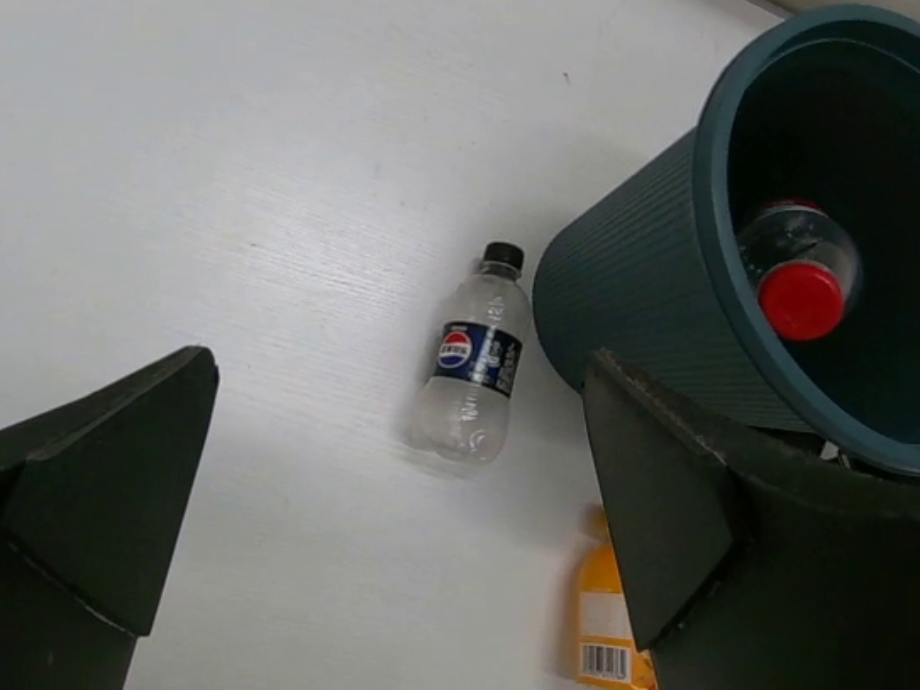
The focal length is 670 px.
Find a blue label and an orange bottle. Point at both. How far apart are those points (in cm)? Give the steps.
Blue label: at (478, 355), depth ≈ 44.4 cm
Orange bottle: at (607, 656), depth ≈ 42.8 cm
Gap across the image ≈ 21.1 cm
Depth gap = 44.4 - 42.8 = 1.6 cm
Straight-line distance = √(gap across the image² + depth gap²) = √(21.1² + 1.6²) = 21.2 cm
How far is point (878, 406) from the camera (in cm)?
37.0
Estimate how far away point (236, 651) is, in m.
0.42
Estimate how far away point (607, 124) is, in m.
0.57
